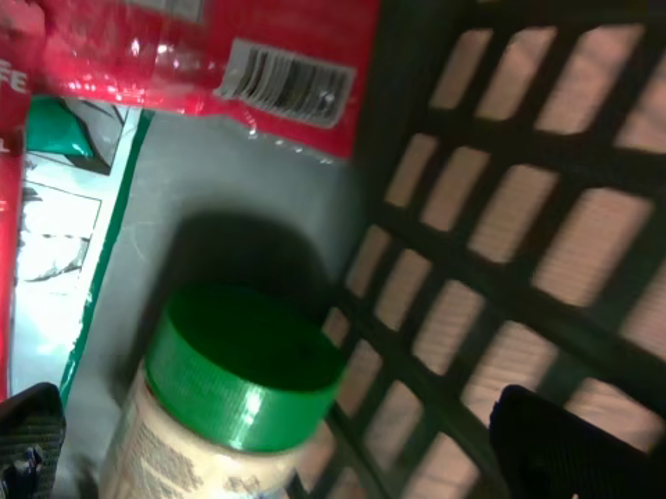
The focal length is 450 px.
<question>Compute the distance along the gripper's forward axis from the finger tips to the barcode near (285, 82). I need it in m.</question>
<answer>About 0.089 meters.</answer>
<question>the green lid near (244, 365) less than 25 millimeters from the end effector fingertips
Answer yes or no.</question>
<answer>no</answer>
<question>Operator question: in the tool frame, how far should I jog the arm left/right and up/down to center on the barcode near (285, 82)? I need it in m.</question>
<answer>Right: 0.005 meters, then up: 0.056 meters.</answer>
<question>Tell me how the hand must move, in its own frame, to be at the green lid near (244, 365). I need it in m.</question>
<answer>Left: 0.009 meters, then down: 0.028 meters, then forward: 0.047 meters.</answer>
